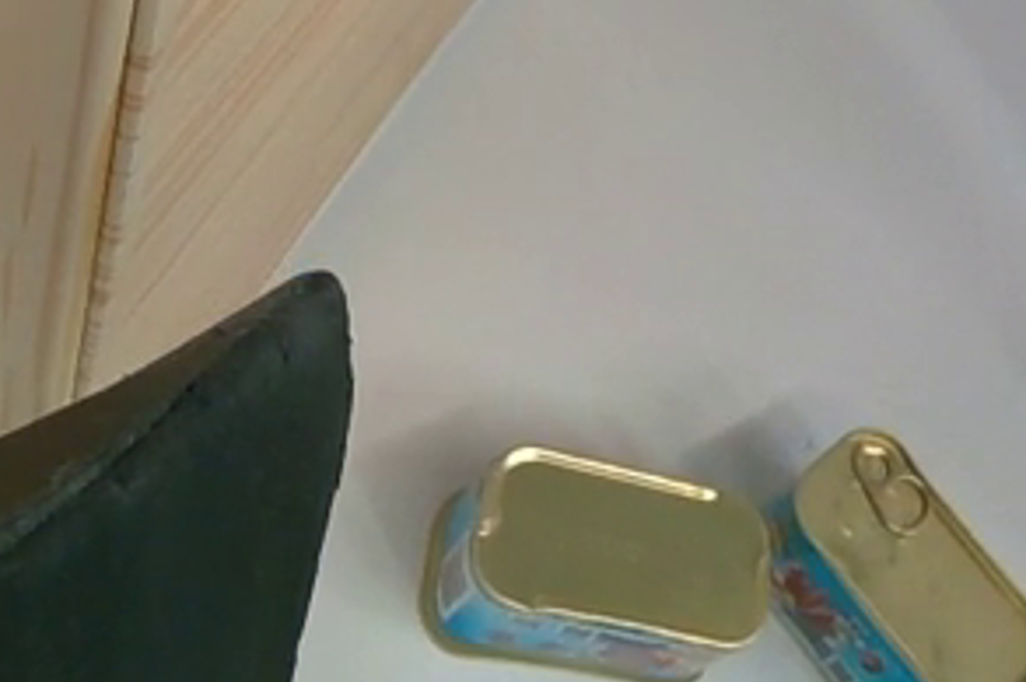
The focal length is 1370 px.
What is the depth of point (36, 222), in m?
0.231
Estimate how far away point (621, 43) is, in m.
0.594
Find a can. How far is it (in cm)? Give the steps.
Position in the image: (894, 596)
Edge pixels: (816, 663), (971, 537)
Apparent size = √((971 - 816)² + (663 - 537)²) = 200 px
Actual size ≈ 6.8 cm
Distance = focal length × actual size / apparent size = 1370 × 6.8 / 200 = 46.6 cm
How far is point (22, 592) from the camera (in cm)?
7.9
